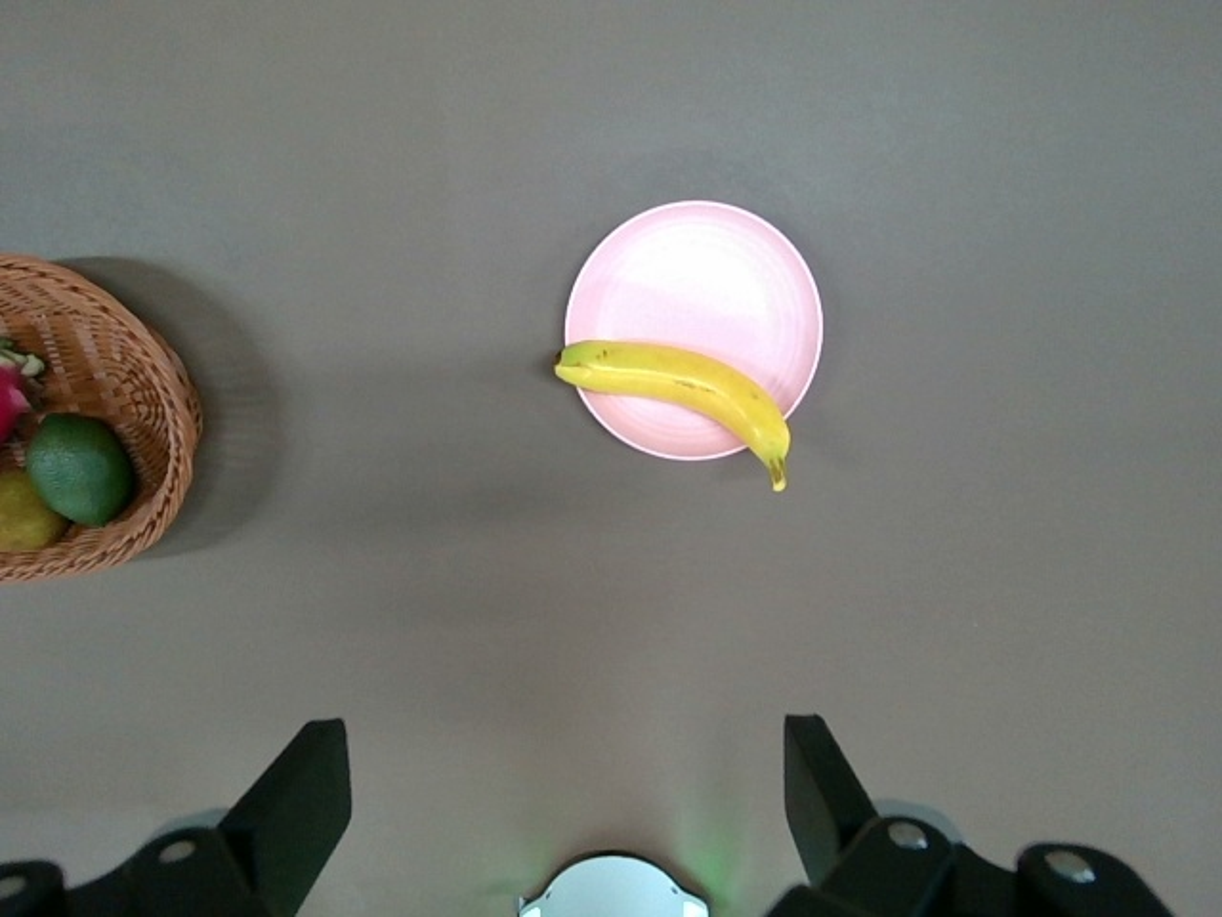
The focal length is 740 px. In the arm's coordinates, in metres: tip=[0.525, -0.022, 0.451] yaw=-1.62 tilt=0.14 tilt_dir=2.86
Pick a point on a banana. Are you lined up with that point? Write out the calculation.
Banana: pixel (617, 367)
Spot straight below the gripper: (614, 397)
Gap right in the picture ≈ 0.005 m
Gap up in the picture ≈ 0.028 m
Picture right, in the arm's axes = (cos(yaw), sin(yaw)) = (cos(-1.62), sin(-1.62)) = (-0.049, -0.999)
Picture up, in the arm's axes = (-sin(yaw), cos(yaw)) = (0.999, -0.049)
Move = gap right · picture right + gap up · picture up = 0.005 · (-0.049, -0.999) + 0.028 · (0.999, -0.049) = (0.028, -0.006) m
Goal = tip + move = (0.525, -0.022) + (0.028, -0.006) = (0.553, -0.028) m
Distance to move = √(0.028² + (-0.006)²) = 0.029 m
Lined up (within 0.02 m)? 0.029 ≥ 0.02, so no
